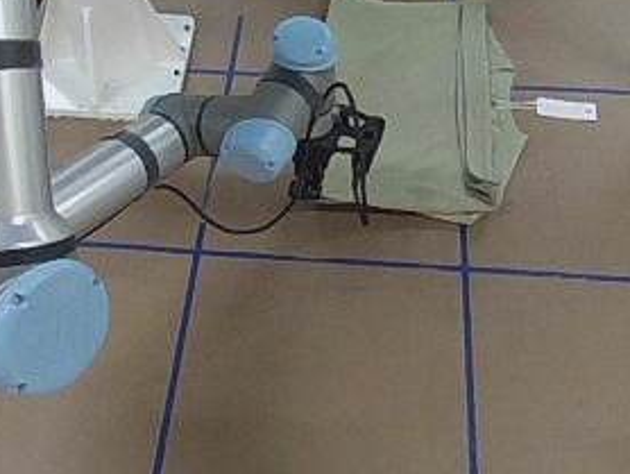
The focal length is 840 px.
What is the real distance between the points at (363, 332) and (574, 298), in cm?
31.2
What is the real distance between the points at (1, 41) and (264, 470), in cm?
62.5
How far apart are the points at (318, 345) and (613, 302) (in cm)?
42.9
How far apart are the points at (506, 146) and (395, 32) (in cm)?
32.2
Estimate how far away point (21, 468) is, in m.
1.056
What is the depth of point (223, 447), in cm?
107.0
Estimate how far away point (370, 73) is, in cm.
145.6
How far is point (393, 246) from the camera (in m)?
1.258
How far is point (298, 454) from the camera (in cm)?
106.3
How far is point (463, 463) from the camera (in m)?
1.060
